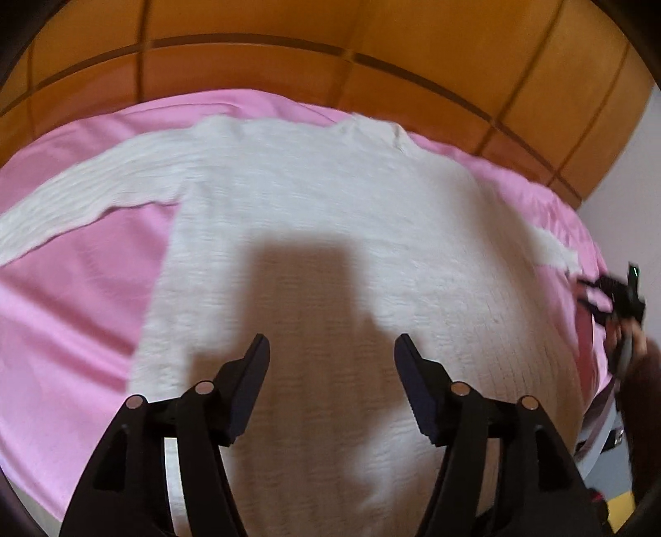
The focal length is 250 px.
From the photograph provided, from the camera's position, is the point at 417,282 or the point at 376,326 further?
the point at 417,282

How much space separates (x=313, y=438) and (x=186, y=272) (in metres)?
0.14

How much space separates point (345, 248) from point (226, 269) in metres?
0.10

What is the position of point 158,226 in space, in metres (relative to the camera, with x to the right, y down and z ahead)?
(-0.159, -0.049, 0.194)

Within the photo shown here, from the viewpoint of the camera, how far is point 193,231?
0.18m

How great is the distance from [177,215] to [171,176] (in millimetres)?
63

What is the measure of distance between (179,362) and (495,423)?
157 mm

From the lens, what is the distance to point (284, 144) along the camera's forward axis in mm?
265

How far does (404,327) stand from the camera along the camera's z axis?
182mm

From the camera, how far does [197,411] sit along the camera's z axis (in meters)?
0.06

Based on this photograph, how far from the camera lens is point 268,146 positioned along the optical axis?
25.4cm

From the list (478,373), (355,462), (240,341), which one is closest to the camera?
(355,462)

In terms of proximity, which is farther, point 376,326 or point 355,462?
point 376,326

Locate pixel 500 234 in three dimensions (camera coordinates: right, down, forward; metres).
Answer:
(0.251, -0.066, 0.314)

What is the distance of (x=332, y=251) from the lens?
0.21m

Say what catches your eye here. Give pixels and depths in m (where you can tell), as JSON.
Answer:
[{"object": "pink bedsheet", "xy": [62, 313]}, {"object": "white knit sweater", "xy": [313, 247], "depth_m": 0.204}]

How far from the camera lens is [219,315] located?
153 mm

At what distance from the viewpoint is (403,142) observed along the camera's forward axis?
362 millimetres
